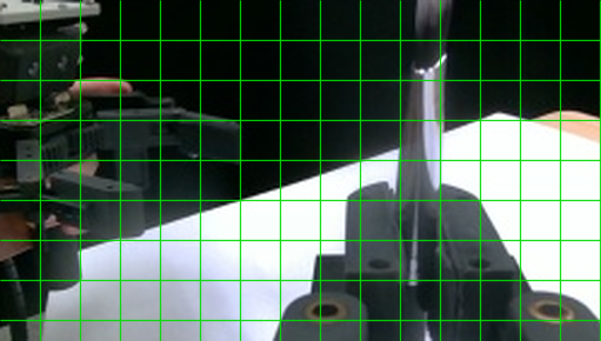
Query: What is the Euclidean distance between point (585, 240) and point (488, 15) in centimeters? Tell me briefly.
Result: Straight-line distance, point (585, 240) to point (488, 15): 85.3 centimetres.
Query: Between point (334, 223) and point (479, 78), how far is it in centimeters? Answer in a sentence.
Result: The direct distance between point (479, 78) and point (334, 223) works out to 79.2 centimetres.
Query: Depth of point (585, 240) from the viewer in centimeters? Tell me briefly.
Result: Along the camera's viewing axis, point (585, 240) is 34.8 centimetres out.
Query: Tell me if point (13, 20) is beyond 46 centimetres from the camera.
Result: nope
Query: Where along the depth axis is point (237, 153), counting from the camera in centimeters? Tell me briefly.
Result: Point (237, 153) has a depth from the camera of 31.5 centimetres.
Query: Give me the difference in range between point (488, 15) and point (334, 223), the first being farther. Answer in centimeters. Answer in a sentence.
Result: The additional distance from the camera to point (488, 15), beyond point (334, 223), is 63.6 centimetres.
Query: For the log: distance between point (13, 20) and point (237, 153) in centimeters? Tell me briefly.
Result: Straight-line distance, point (13, 20) to point (237, 153): 12.4 centimetres.
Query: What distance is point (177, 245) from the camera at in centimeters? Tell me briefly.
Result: From the lens, point (177, 245) is about 47.7 centimetres away.
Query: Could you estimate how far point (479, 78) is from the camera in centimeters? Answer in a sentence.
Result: The distance from the camera to point (479, 78) comes out to 111.2 centimetres.
